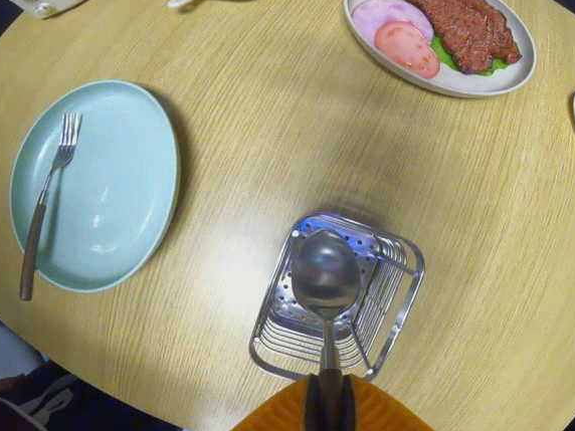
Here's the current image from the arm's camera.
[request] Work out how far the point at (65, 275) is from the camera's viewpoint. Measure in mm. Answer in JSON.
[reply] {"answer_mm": 255}
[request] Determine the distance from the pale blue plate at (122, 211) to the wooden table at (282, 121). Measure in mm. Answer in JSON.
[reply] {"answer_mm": 162}
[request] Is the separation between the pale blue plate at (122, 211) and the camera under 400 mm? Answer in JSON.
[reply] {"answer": true}
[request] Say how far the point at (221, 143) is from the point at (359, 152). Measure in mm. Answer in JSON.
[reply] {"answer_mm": 113}
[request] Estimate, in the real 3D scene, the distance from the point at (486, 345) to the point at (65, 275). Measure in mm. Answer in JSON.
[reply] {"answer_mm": 403}
